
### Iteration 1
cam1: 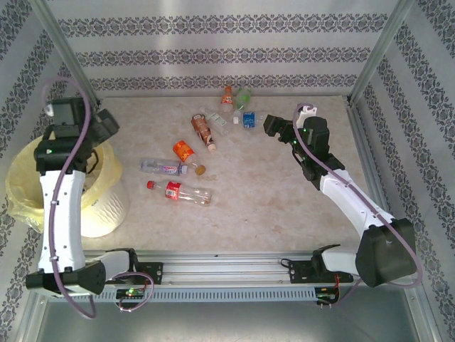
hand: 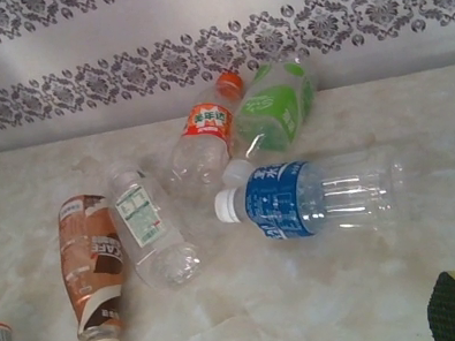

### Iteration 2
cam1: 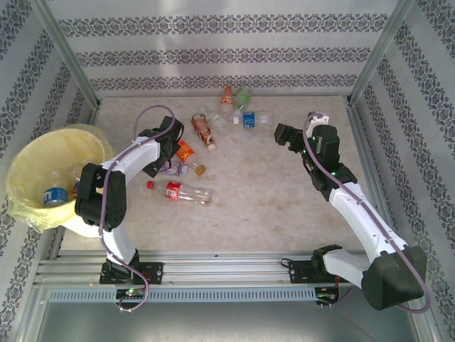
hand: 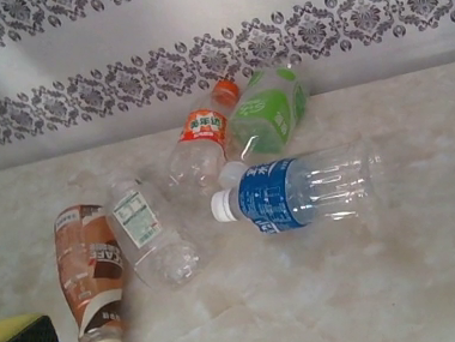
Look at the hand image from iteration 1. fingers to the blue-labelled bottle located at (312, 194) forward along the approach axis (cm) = 21.9
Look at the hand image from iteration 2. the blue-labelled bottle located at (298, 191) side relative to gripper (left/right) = right
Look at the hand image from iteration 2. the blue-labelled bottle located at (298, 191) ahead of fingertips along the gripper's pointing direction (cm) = 27.0
